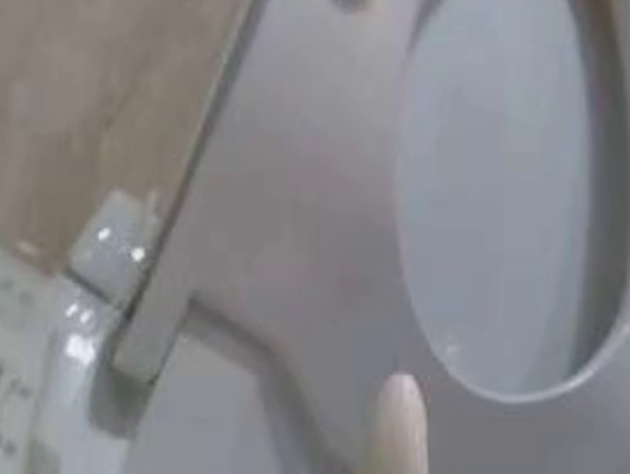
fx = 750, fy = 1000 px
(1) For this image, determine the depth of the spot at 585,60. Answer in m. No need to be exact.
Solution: 0.59 m.
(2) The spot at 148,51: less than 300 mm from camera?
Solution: No
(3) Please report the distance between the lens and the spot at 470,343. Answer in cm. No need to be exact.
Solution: Looks like 51 cm.
